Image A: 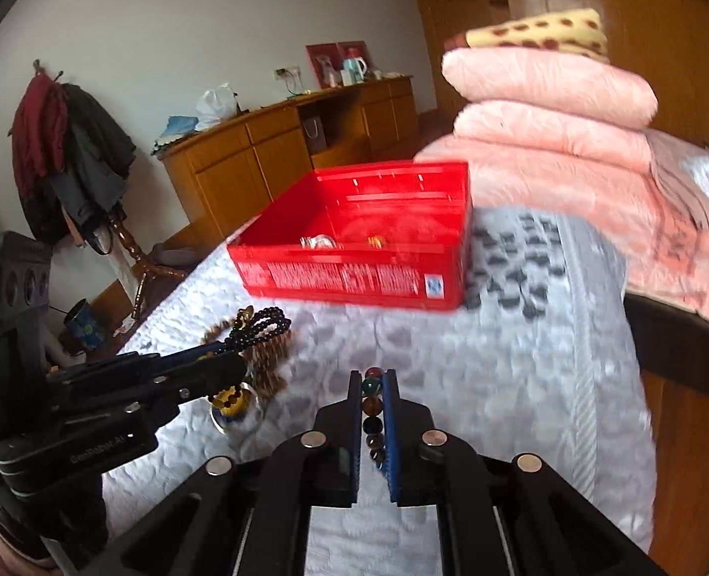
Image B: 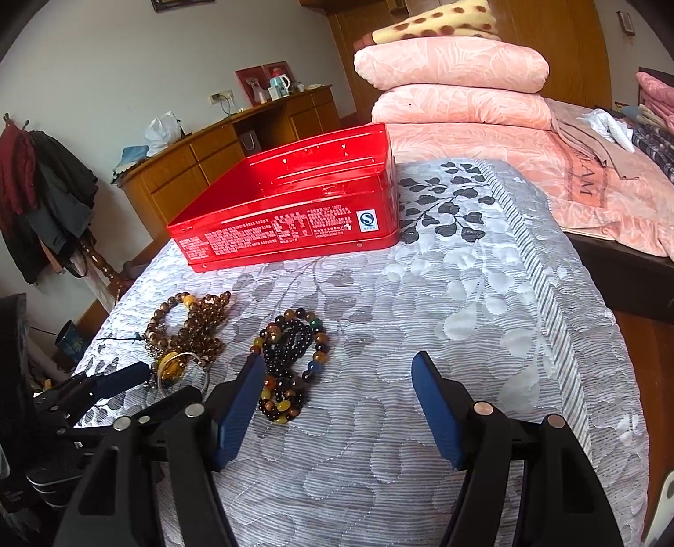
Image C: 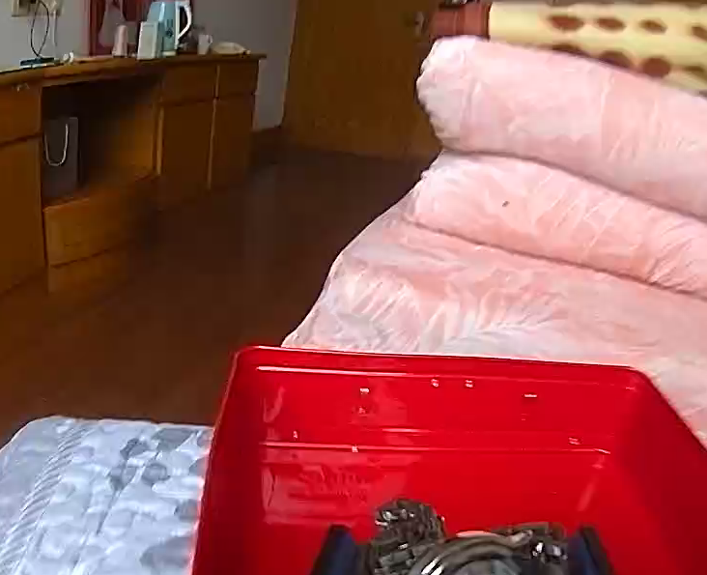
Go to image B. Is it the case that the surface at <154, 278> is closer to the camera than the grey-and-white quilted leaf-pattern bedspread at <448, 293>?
nope
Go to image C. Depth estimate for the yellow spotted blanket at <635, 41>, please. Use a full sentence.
Relative to the camera, the yellow spotted blanket at <635, 41> sits at a depth of 30.9 inches.
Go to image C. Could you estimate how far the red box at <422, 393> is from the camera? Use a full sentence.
Seen from the camera, the red box at <422, 393> lies at a depth of 13.4 inches.
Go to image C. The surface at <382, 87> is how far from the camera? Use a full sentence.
The picture puts the surface at <382, 87> at a depth of 150.2 inches.
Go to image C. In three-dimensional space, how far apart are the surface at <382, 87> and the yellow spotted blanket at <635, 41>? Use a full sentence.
distance from the surface at <382, 87> to the yellow spotted blanket at <635, 41> is roughly 125.2 inches
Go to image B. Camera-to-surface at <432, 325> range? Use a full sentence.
The range from the camera to the surface at <432, 325> is 6.3 inches.
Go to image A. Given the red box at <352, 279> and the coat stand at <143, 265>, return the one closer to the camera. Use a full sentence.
Of the red box at <352, 279> and the coat stand at <143, 265>, the lower depth value goes to the red box.
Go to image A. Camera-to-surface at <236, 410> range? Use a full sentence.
From the look of it, the surface at <236, 410> is 8.9 inches from the camera.
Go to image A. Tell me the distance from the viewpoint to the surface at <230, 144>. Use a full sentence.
From the lens, the surface at <230, 144> is about 57.7 inches away.
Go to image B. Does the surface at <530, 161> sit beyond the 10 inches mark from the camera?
yep
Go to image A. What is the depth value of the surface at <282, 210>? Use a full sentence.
From the lens, the surface at <282, 210> is about 16.2 inches away.
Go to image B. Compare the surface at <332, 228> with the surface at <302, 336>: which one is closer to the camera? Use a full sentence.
For the surface at <332, 228> versus the surface at <302, 336>, closer to the camera is the surface at <302, 336>.
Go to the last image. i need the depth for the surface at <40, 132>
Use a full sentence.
From the lens, the surface at <40, 132> is about 60.1 inches away.
